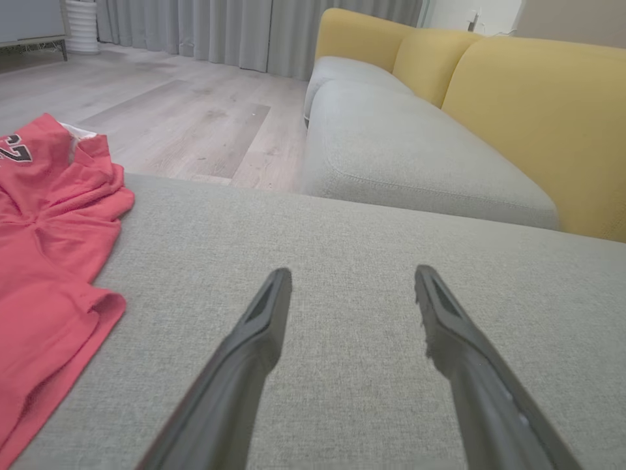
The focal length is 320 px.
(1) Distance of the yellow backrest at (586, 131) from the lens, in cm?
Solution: Roughly 65.9 cm.
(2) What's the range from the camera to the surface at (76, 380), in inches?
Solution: Maybe 7.0 in.
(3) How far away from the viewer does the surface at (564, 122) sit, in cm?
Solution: Depth: 72.7 cm.
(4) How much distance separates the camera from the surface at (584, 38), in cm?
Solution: Estimated at 105.4 cm.
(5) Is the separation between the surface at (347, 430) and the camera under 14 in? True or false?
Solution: True.
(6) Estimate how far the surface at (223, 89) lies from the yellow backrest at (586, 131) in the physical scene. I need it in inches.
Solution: I get 93.6 in.
